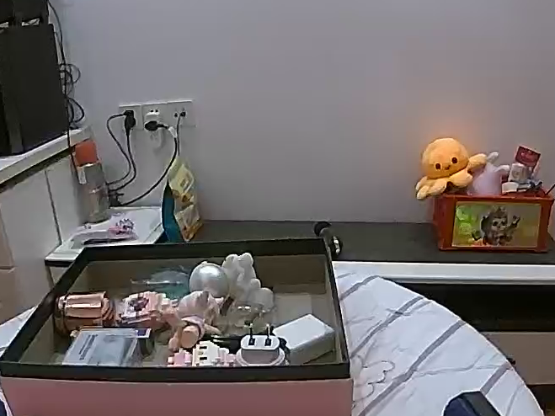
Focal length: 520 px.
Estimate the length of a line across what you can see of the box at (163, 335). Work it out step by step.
True span ≈ 29.4 cm
Endpoints: (15, 338), (344, 332)
Span in the image = √((344 − 15)² + (338 − 332)²) = 329 px
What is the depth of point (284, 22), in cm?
139.2
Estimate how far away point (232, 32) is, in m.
1.437
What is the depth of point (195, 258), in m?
0.582
